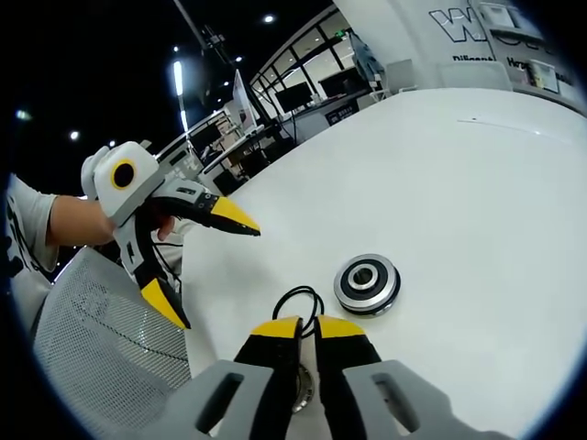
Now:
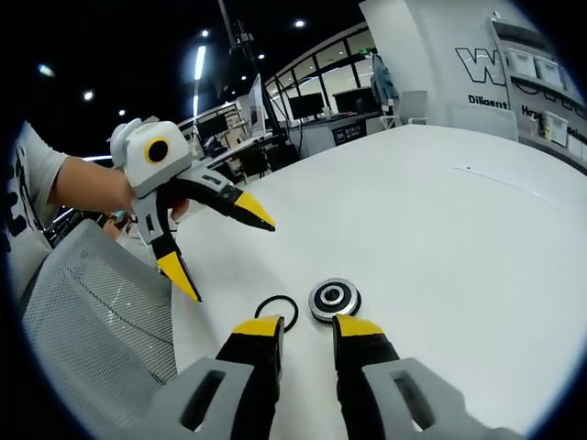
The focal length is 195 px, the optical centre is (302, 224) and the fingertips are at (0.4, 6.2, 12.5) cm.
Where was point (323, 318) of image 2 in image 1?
[353, 308]
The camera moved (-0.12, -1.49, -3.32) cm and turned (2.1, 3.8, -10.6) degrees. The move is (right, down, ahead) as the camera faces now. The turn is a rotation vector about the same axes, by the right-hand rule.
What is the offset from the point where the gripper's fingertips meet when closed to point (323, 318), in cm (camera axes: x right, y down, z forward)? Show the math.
Same point in image 1: (353, 308)
Lens distortion: small
With the camera's turn undone = (353, 308) rotated by (-2.1, -3.8, 10.6) degrees = (323, 322)
Disparity in y = 322 - 318 = 4 px, too small to triangulate
Estimated depth ≈ 14.0 cm
Right of the camera ≈ 1.6 cm
Down from the camera ≈ 7.4 cm
Offset = (right, down, depth) - fingertips = (1.6, 7.4, 14.0) - (0.4, 6.2, 12.5) = (1.2, 1.2, 1.5) cm
Is that point where the fingertips would close? maybe
